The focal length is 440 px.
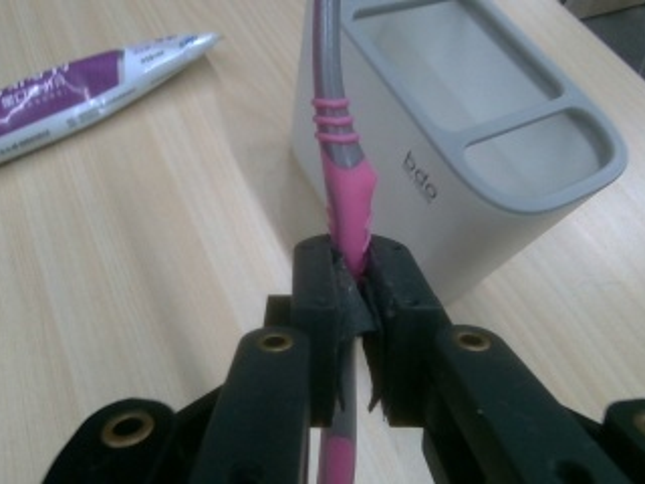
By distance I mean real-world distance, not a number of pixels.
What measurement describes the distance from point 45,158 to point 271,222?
0.453 ft

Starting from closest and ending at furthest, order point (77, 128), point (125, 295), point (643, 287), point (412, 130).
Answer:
1. point (412, 130)
2. point (125, 295)
3. point (77, 128)
4. point (643, 287)

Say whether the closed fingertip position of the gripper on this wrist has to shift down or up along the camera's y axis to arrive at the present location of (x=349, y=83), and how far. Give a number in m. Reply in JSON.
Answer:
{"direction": "up", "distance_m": 0.074}

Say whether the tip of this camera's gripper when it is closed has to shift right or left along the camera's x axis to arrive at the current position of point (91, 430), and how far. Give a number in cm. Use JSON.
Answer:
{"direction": "left", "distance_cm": 3.4}

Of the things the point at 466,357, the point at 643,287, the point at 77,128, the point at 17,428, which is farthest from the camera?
the point at 643,287

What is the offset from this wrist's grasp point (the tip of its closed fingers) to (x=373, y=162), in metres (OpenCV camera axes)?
(0.018, -0.042, 0.082)

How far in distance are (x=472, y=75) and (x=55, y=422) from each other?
256 mm

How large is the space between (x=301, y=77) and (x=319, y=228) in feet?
0.280

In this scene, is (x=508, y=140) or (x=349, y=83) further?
(x=508, y=140)

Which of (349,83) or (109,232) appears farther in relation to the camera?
(109,232)

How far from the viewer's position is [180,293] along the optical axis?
0.227m

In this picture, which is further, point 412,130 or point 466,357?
point 412,130

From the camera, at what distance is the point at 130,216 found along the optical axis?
0.796 feet

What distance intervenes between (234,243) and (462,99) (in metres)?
0.145

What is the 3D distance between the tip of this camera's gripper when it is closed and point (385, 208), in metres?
0.095

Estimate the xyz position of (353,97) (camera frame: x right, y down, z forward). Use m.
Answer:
(0.013, -0.062, 0.189)

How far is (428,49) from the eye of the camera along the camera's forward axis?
23.3 centimetres

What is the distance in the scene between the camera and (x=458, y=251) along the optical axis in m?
0.179

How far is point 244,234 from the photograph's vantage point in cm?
25.1

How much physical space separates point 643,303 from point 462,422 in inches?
11.16

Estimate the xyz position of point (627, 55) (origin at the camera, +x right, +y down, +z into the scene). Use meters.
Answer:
(1.010, -0.619, 1.482)

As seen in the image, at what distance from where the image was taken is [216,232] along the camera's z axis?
0.248 m

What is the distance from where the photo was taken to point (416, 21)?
20.8cm

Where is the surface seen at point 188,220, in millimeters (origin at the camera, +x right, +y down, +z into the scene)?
(-77, -12, 248)

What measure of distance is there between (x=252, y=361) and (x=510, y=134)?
19.3cm

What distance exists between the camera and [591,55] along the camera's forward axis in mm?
400

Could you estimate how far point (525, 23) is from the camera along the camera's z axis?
1.332 feet
